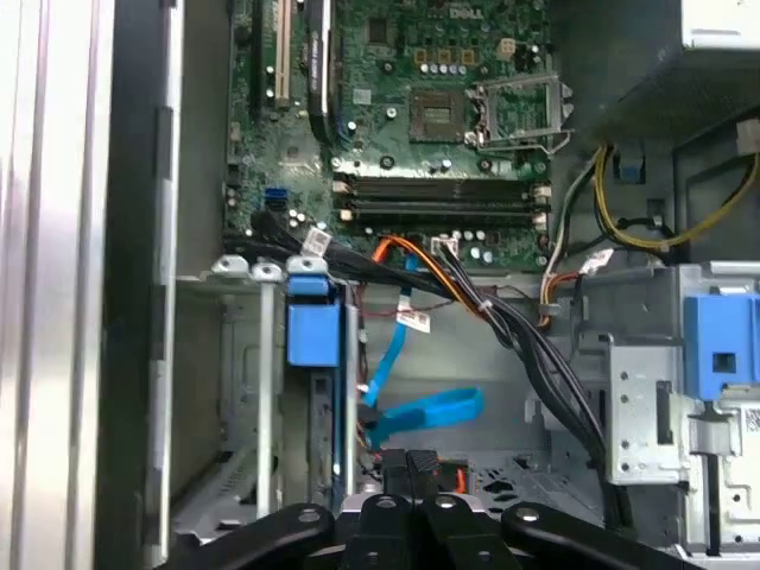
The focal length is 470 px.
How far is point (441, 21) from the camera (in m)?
0.358
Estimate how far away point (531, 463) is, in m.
0.358
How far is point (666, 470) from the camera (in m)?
0.208
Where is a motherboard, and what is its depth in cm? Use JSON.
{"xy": [407, 118], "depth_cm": 36.0}
